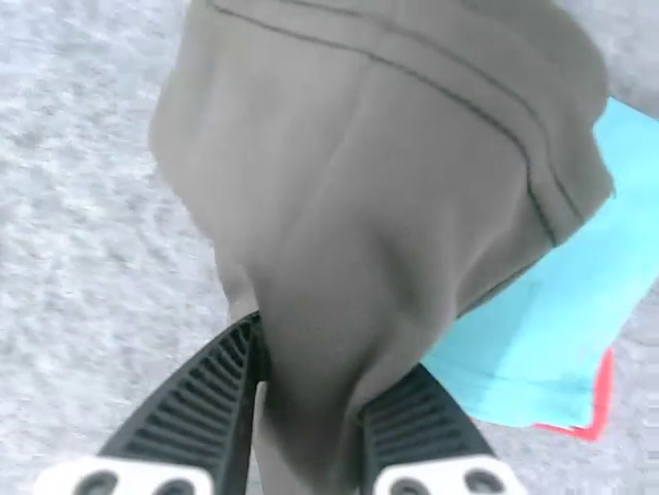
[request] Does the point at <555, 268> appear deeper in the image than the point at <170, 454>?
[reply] yep
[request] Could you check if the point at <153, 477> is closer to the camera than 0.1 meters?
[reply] yep
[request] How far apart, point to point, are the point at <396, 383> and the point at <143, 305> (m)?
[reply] around 0.192 meters
